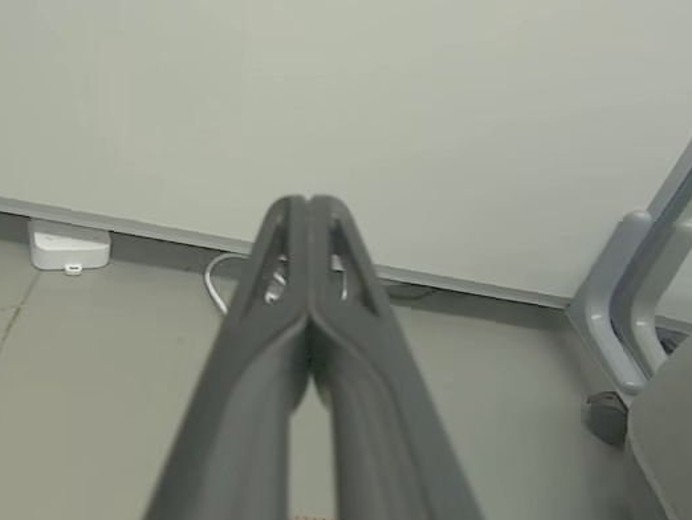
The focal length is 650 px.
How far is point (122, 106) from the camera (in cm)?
72.4
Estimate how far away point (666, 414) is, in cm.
62.7
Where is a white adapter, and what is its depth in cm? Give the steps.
Position in the image: (69, 247)
Opposite edges: (30, 242), (109, 257)
Apparent size = √((109 - 30)² + (257 - 242)²) = 80 px
Physical size ≈ 9.7 cm
Depth = focal length × physical size / apparent size = 650 × 9.7 / 80 = 78.8 cm
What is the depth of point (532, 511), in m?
0.701
